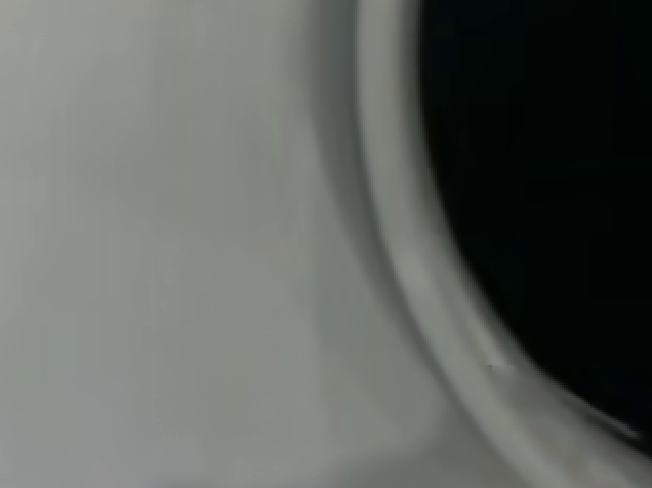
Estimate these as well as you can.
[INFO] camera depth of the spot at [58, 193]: 205 millimetres
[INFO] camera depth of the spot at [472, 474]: 202 millimetres
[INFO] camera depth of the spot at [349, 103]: 197 millimetres
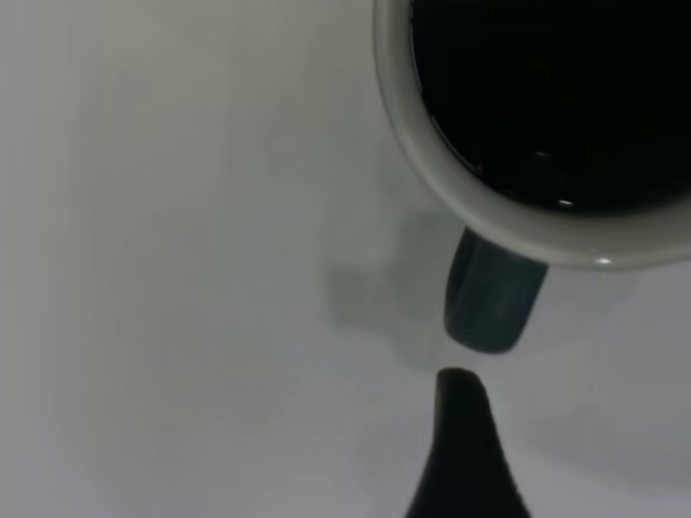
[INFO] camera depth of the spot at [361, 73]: 223 millimetres
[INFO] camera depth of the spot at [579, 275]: 228 millimetres
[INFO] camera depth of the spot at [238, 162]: 244 millimetres
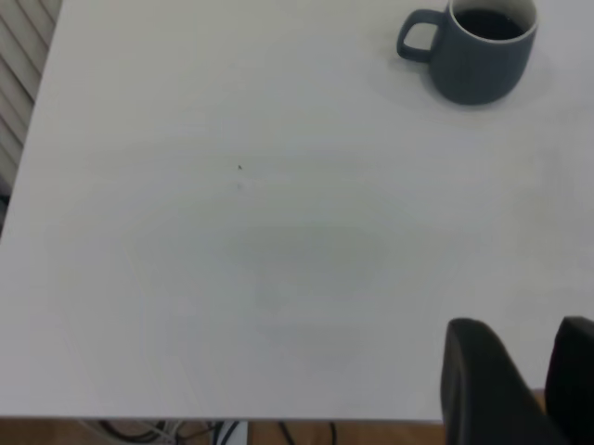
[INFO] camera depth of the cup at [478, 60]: 531 millimetres
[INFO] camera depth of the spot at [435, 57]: 575 millimetres
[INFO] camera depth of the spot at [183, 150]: 570 millimetres
